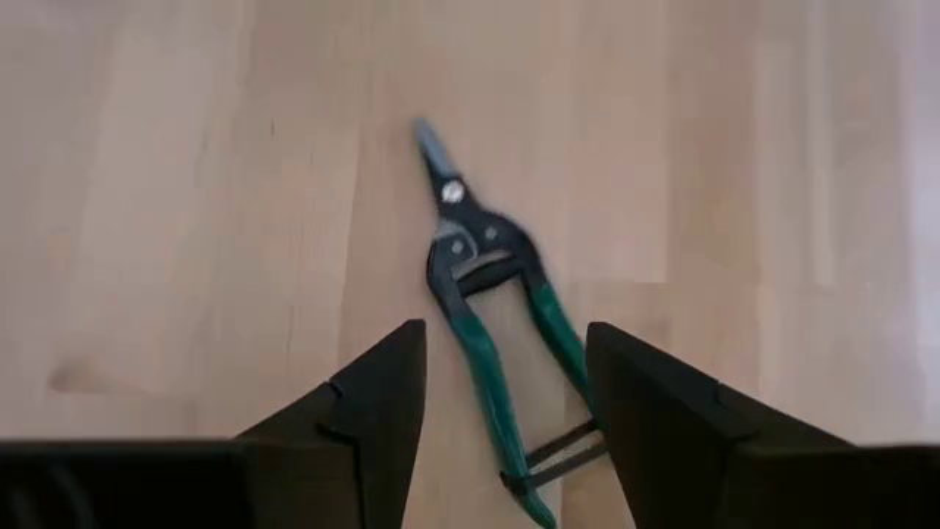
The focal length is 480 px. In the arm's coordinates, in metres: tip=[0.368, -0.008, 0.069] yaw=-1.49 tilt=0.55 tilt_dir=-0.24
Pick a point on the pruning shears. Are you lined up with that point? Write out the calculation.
Pruning shears: at (485, 360)
Spot straight below the gripper: (455, 342)
Error right in the image ≈ 0.011 m
Error up in the image ≈ -0.007 m
Image right, in the arm's axes = (cos(yaw), sin(yaw)) = (cos(-1.49), sin(-1.49)) = (0.081, -0.997)
Image up, in the arm's axes = (-sin(yaw), cos(yaw)) = (0.997, 0.081)
Move = error right * image right + error up * image up = 0.011 * (0.081, -0.997) + (-0.007) * (0.997, 0.081) = (-0.006, -0.012) m
Goal = tip + move = (0.368, -0.008) + (-0.006, -0.012) = (0.362, -0.020) m
Distance to move = sqrt((-0.006)^2 + (-0.012)^2) = 0.013 m
Lined up (within 0.02 m)? 0.013 < 0.02, so yes
